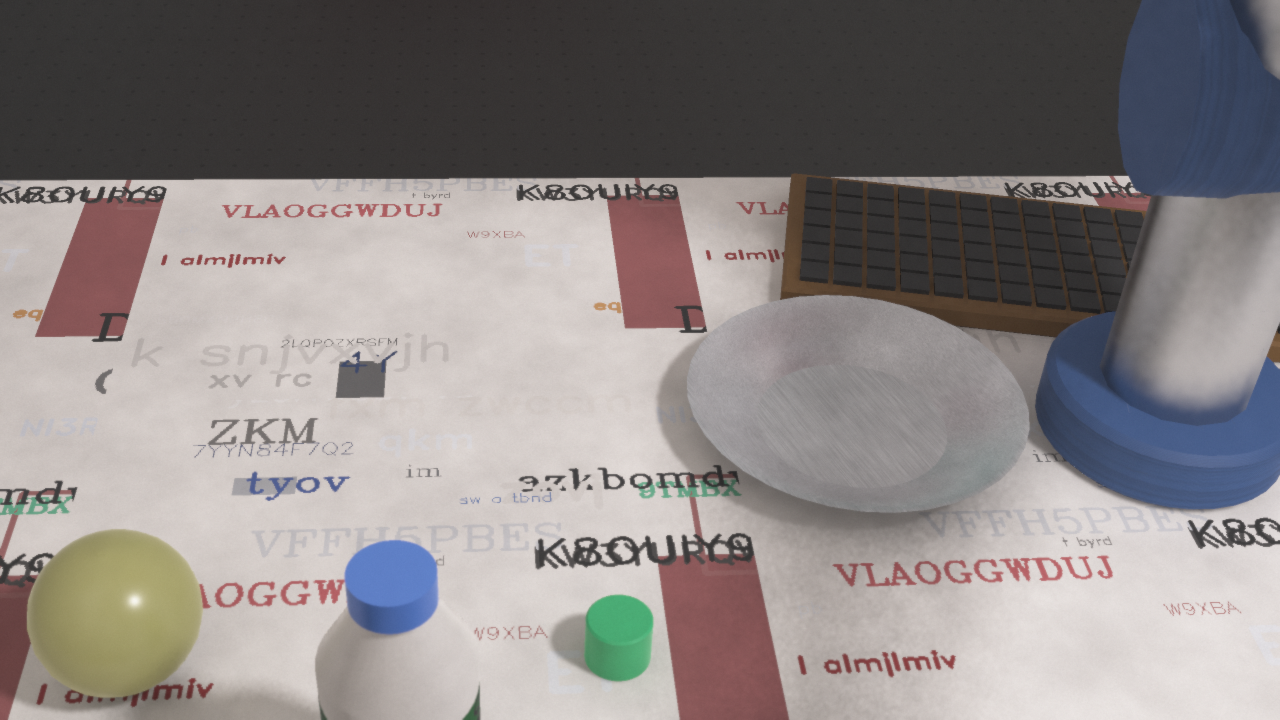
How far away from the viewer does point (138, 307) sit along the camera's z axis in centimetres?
81.7

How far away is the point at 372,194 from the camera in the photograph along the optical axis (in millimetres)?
921

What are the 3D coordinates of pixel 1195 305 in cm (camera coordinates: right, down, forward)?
(25.6, -2.5, 68.9)

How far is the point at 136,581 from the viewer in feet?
1.889

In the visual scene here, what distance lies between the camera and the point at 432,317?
0.824m

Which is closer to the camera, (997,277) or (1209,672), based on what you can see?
(1209,672)

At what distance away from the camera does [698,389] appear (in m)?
0.751

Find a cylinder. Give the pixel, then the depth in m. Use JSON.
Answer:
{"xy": [618, 637], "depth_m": 0.615}

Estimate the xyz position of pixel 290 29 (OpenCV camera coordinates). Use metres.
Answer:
(-0.726, -0.686, 3.101)

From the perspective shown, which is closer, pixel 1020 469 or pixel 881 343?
pixel 1020 469

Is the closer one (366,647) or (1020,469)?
(366,647)

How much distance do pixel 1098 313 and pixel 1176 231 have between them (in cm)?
15.8

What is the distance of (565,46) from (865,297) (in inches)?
93.13

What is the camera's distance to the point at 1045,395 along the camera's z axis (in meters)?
0.761

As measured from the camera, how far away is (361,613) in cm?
48.0

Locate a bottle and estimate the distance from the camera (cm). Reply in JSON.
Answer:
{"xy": [397, 644], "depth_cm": 48.6}

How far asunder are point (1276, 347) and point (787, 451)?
0.960ft

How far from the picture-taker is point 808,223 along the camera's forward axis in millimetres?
888

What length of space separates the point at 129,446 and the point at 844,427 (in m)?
0.355
